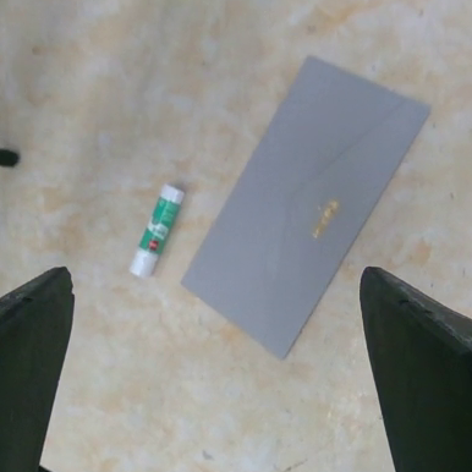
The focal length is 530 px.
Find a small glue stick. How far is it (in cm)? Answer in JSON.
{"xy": [152, 243], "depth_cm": 45.5}
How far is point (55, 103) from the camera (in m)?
0.550
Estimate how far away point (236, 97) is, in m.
0.462
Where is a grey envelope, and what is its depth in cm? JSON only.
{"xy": [346, 125], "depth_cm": 41.7}
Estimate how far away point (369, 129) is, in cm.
40.9
